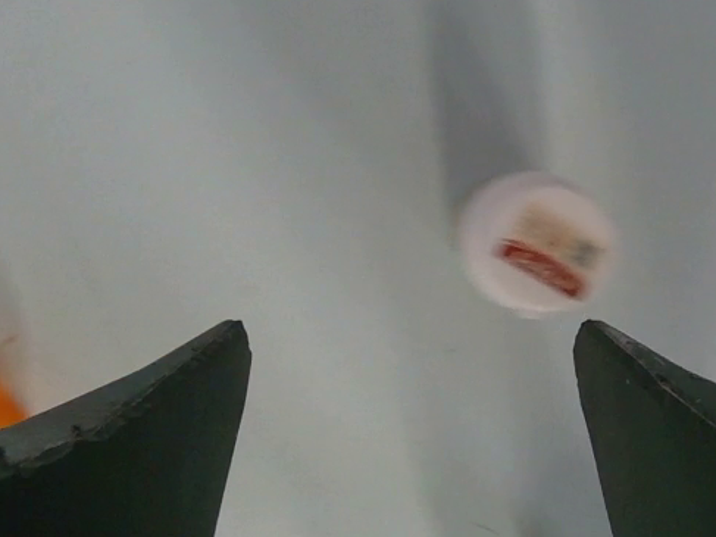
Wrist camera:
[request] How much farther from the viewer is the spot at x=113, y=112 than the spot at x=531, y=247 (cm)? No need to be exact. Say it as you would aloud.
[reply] Eleven centimetres
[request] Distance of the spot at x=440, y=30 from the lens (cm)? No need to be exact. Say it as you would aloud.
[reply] Twenty-nine centimetres
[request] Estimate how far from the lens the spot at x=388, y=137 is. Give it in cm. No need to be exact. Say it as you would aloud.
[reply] Thirty centimetres
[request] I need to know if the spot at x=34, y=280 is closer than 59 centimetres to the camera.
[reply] Yes
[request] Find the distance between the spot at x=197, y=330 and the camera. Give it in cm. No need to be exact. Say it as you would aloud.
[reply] Thirty-two centimetres
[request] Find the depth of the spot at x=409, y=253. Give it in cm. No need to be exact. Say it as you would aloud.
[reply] Thirty centimetres
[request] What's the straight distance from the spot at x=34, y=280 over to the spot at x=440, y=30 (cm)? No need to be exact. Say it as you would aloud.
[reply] Twenty-three centimetres
